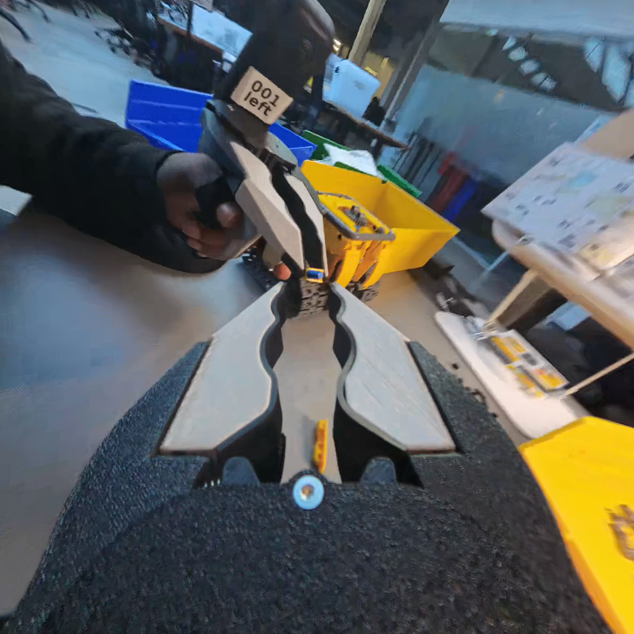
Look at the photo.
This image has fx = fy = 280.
Input: Compute the depth of the yellow tracked model at pixel (353, 239) in camera coordinates. Answer in m.
Output: 0.278
Input: Is the spot at pixel (488, 10) or is the spot at pixel (577, 376) the farther one from the camera?
Output: spot at pixel (488, 10)
Input: the depth at the spot at pixel (8, 66), in m?
Output: 0.241
Input: In the actual world, the spot at pixel (577, 376) is how far from the spot at pixel (310, 427), in m?
Output: 2.238
Input: depth check: the spot at pixel (632, 581) vs the spot at pixel (286, 442), which is farther
Output: spot at pixel (632, 581)
Input: depth of the spot at pixel (321, 448)
Answer in m.
Output: 0.216
